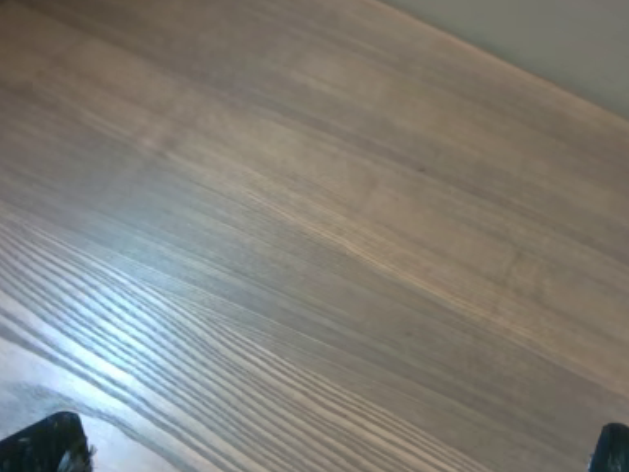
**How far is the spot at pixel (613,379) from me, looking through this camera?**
~485mm

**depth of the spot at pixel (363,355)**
~464mm

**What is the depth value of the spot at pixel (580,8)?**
~622mm

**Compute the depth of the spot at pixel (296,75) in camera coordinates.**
~630mm

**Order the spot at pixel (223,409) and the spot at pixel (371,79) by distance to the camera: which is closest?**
The spot at pixel (223,409)

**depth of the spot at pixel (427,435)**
~435mm

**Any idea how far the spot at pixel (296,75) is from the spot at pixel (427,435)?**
~421mm

